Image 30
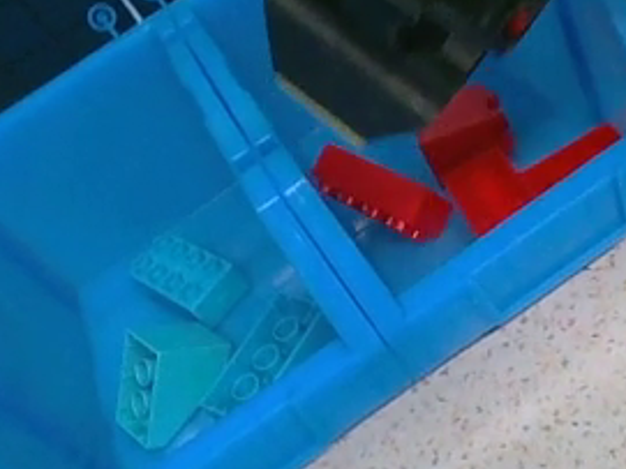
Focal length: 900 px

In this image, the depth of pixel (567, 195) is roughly 34.3cm.
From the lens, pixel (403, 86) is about 25.2cm away.
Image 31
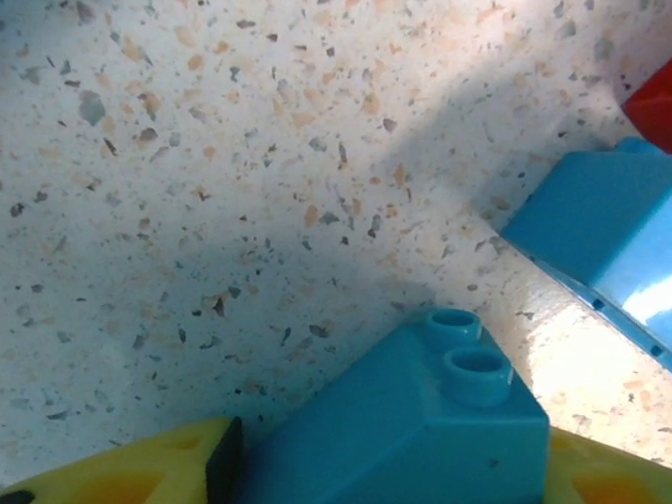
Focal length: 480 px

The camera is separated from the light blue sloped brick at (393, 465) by 6.2cm.
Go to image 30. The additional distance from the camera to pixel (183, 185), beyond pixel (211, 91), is 12.6cm.
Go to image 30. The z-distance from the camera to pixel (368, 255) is 45.4cm.
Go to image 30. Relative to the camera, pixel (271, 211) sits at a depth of 33.5cm.
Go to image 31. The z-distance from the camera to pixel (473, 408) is 6.3cm.
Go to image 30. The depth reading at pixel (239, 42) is 49.7cm.
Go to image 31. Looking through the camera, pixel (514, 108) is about 8.1cm away.
